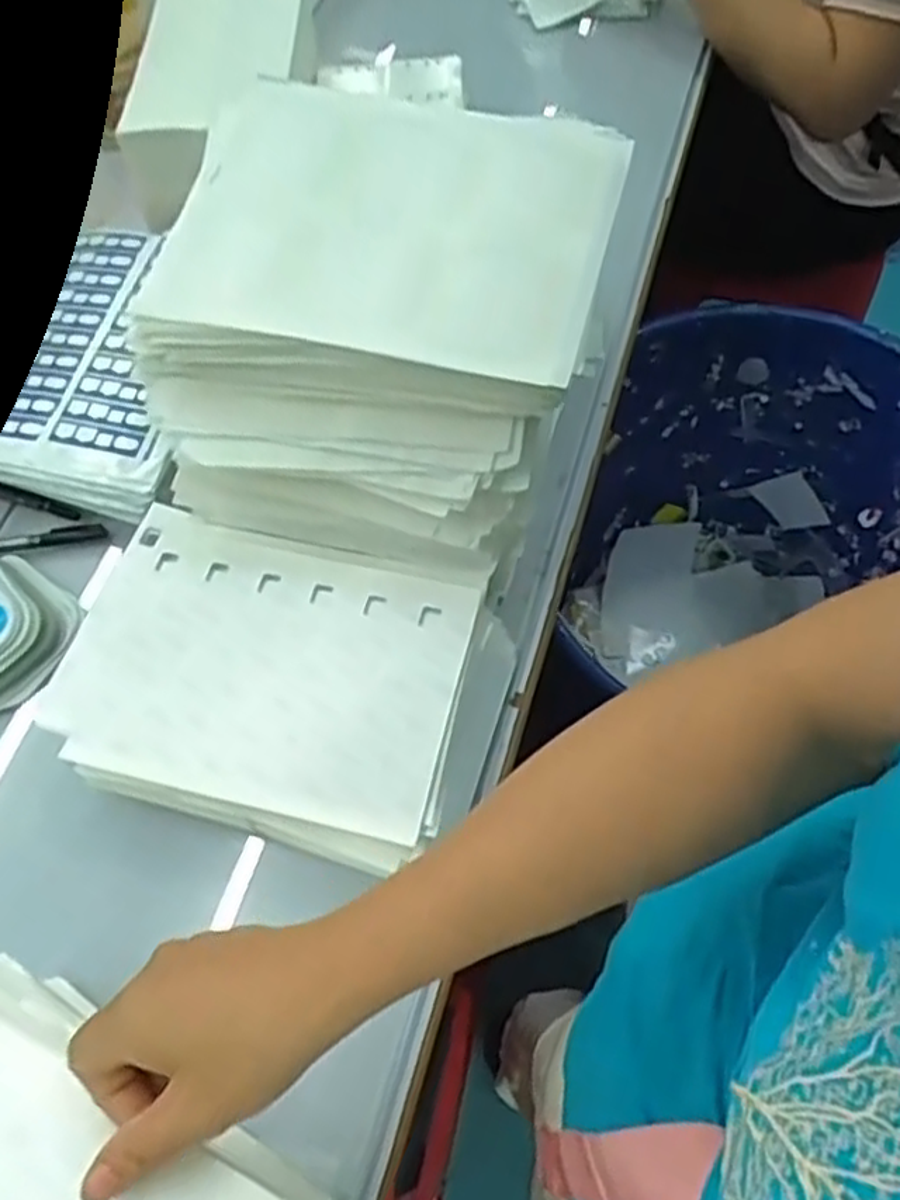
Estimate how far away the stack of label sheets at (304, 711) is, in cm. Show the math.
Edges: (81, 623), (488, 751)
Real size ≈ 28.4 cm
Size in the image = sqrt((488 - 81)^2 + (751 - 623)^2) = 427 px
Focal length ≈ 880 px
Depth = focal length * real size / size in the image = 880 * 28.4 / 427 = 58.5 cm
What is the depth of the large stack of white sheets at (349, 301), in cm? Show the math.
Edges: (443, 103), (323, 547)
Real size ≈ 31.8 cm
Size in the image = sqrt((443 - 323)^2 + (547 - 103)^2) = 460 px
Depth = focal length * real size / size in the image = 880 * 31.8 / 460 = 60.8 cm
